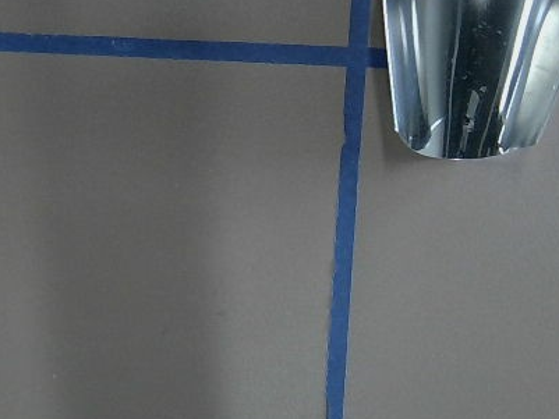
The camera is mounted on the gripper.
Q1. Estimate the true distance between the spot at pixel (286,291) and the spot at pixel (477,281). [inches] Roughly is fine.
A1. Roughly 4 in.

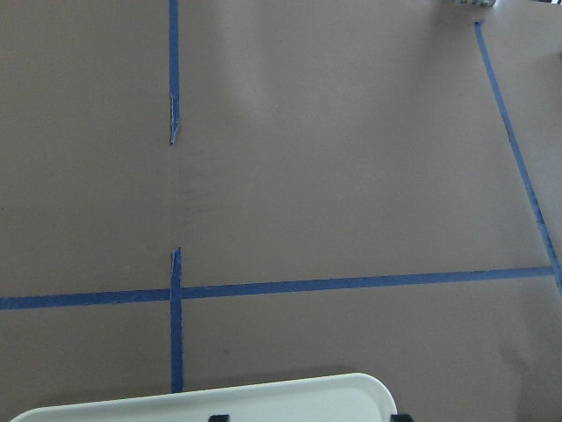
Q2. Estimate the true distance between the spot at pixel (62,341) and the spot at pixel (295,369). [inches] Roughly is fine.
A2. Roughly 8 in.

